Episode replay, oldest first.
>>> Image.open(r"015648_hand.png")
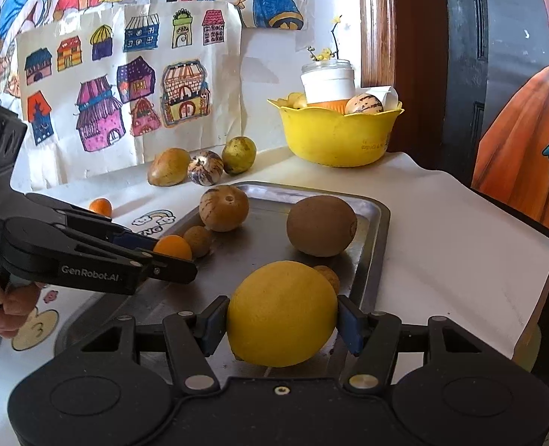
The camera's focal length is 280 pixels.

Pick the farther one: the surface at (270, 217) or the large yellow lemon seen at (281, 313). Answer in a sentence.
Of the surface at (270, 217) and the large yellow lemon seen at (281, 313), the one sitting further away is the surface at (270, 217).

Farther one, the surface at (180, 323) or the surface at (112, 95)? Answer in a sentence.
Measured from the camera, the farther of the surface at (180, 323) and the surface at (112, 95) is the surface at (112, 95).

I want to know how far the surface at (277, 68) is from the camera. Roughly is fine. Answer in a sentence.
The distance from the camera to the surface at (277, 68) is 18 in.

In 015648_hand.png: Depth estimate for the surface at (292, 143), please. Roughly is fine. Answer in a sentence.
The estimated depth of the surface at (292, 143) from the camera is 17 in.

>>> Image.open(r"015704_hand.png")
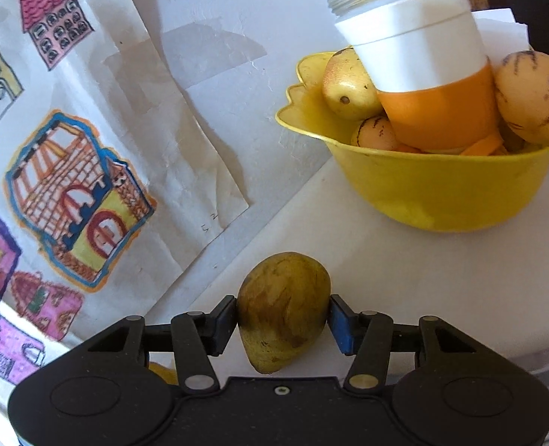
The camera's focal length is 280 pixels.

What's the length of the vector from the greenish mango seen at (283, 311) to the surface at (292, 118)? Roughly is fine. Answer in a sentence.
distance from the greenish mango seen at (283, 311) to the surface at (292, 118) is roughly 4 in

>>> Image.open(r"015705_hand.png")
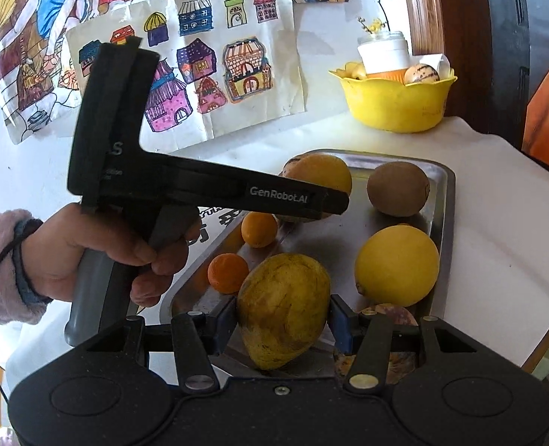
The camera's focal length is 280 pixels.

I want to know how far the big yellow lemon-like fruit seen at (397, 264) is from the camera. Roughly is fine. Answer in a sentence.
The estimated depth of the big yellow lemon-like fruit seen at (397, 264) from the camera is 6 in.

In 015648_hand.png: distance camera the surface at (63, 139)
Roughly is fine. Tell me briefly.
The depth of the surface at (63, 139) is 13 in.

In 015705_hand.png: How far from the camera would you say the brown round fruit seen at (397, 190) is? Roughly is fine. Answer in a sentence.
The brown round fruit seen at (397, 190) is at a depth of 9 in.

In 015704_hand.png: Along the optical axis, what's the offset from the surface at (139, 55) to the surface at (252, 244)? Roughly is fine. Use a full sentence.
The distance from the camera to the surface at (252, 244) minus the distance to the surface at (139, 55) comes out to 4 in.

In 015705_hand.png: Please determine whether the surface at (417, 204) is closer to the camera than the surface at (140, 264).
no

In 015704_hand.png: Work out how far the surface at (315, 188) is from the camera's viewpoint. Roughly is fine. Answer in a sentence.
Measured from the camera, the surface at (315, 188) is 10 in away.

